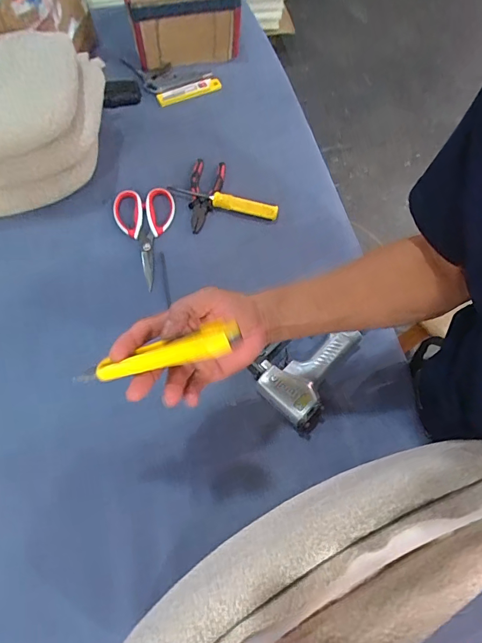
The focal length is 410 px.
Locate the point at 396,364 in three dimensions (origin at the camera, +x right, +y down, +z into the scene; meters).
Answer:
(0.240, 0.067, 0.624)

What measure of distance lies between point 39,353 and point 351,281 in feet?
1.523

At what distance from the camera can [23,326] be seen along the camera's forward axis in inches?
24.04

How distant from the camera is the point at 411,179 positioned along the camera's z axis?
1.808 m

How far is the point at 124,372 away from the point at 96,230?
429 millimetres

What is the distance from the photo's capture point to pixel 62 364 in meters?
0.601

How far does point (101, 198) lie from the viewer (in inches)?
27.32

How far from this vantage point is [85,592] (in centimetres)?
50.1

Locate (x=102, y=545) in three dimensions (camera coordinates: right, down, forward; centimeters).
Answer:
(-17.7, 28.6, 51.9)

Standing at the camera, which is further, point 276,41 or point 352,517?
point 276,41

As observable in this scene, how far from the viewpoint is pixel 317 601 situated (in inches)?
12.59

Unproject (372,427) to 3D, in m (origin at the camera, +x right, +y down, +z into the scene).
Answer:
(0.190, 0.153, 0.585)

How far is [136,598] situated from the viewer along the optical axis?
50.0 cm

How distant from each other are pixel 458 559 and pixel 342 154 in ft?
5.296

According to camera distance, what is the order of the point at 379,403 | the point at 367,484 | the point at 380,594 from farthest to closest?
1. the point at 379,403
2. the point at 367,484
3. the point at 380,594

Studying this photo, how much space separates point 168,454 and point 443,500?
340 mm

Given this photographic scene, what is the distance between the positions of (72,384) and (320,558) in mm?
418

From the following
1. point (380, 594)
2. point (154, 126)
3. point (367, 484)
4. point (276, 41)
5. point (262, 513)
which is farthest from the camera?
point (276, 41)

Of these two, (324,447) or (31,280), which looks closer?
(324,447)

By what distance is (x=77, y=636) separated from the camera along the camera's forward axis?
489 mm

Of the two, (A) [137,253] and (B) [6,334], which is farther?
(A) [137,253]

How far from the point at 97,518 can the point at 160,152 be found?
60.6 centimetres

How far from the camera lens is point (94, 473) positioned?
0.546 metres
